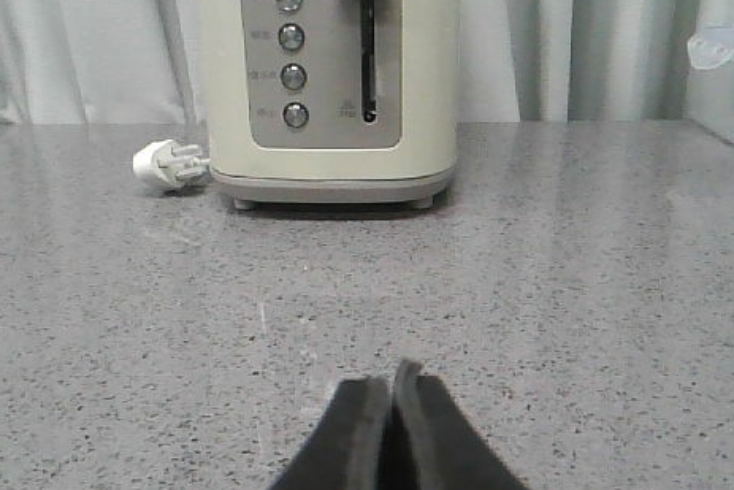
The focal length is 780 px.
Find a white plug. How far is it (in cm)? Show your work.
Pixel: (167, 165)
Edges: (170, 140), (170, 189)
Apparent size = 189 − 140 = 49 px
Physical size ≈ 3.1 cm
Depth = focal length × physical size / apparent size = 780 × 3.1 / 49 = 49.3 cm
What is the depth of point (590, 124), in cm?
67.2
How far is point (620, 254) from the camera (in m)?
0.403
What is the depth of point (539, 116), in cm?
69.6
